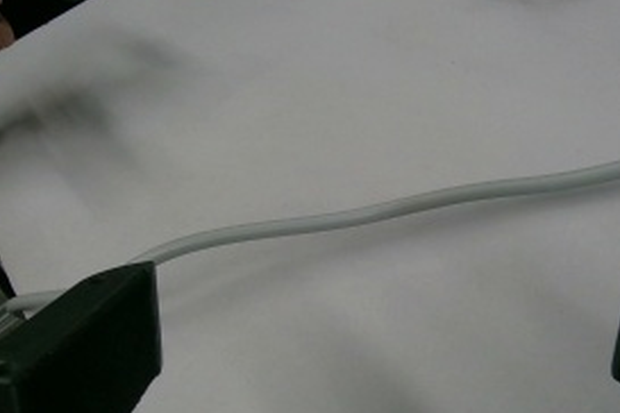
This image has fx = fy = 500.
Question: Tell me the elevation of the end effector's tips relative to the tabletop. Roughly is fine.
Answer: approx. 8 cm

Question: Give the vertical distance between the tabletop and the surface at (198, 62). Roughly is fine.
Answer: approx. 0 cm

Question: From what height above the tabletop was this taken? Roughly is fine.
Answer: approx. 17 cm

